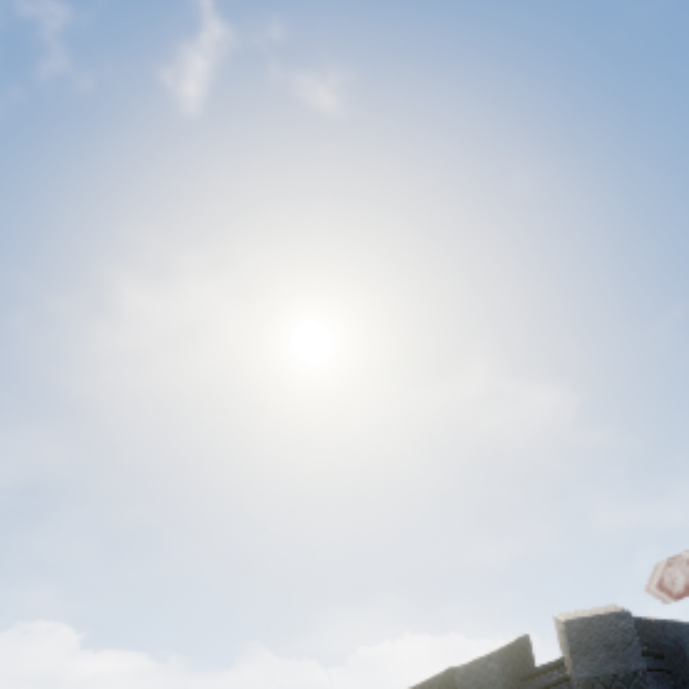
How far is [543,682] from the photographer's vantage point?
1484 centimetres

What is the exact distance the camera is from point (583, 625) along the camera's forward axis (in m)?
14.3

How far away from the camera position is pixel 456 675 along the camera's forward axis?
16.2 metres

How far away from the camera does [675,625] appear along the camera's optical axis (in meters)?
15.3

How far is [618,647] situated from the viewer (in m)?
13.9

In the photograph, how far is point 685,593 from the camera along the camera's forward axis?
22.6m

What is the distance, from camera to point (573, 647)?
1405 centimetres

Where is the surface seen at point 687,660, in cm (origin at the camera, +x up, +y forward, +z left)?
(-665, 1475, -715)

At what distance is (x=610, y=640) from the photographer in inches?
552

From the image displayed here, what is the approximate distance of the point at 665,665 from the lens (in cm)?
1490
